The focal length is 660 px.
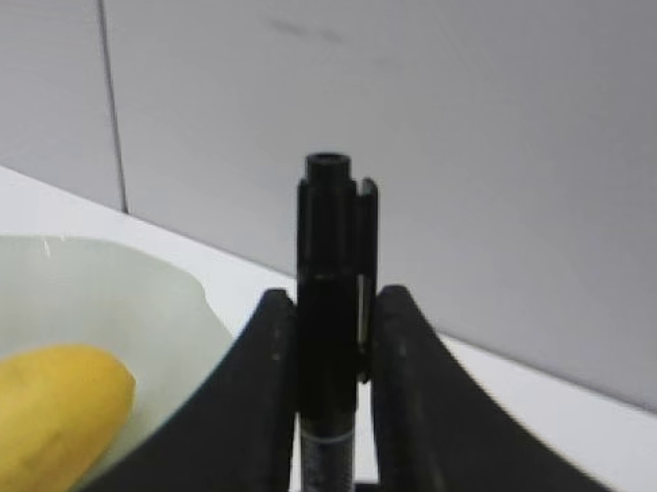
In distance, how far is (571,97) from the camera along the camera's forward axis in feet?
0.94

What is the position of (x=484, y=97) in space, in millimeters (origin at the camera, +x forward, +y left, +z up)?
(306, -73, 70)

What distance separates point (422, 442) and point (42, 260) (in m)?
0.31

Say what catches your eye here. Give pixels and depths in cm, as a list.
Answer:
- black pen [331, 298]: 11.0 cm

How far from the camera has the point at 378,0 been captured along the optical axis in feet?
1.00

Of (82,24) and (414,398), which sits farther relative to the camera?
(82,24)

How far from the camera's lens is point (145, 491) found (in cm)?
6.6

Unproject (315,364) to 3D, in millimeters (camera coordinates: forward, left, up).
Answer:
(114, 2, -20)

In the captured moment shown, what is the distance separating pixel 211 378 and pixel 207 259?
353mm

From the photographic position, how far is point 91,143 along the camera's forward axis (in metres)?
0.46

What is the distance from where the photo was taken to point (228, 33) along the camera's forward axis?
35.7 centimetres

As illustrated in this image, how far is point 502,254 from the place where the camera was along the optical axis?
13.61 inches

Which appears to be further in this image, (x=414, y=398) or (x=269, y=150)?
(x=269, y=150)

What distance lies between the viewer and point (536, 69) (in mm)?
288

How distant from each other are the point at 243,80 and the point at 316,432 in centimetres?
28.4

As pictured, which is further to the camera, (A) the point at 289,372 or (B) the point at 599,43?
(B) the point at 599,43

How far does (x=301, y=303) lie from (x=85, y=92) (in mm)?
374

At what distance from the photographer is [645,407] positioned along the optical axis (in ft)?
1.14
